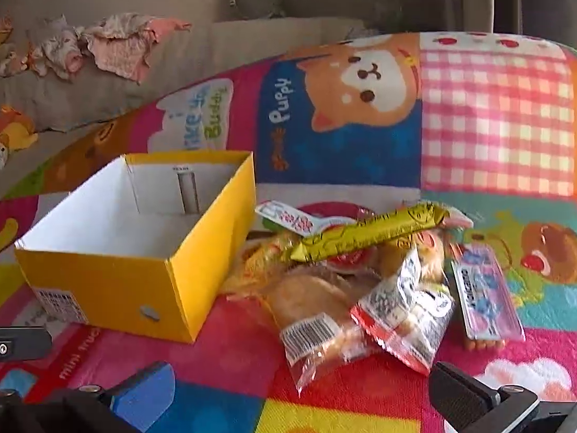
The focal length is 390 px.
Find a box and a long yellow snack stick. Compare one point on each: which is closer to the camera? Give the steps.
Box: at (118, 271), depth ≈ 24.7 cm
Long yellow snack stick: at (336, 241), depth ≈ 30.5 cm
Comparison: 24.7 < 30.5
Closer: box
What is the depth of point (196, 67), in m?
1.049
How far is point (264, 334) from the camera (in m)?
0.289
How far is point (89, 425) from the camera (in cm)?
6.9
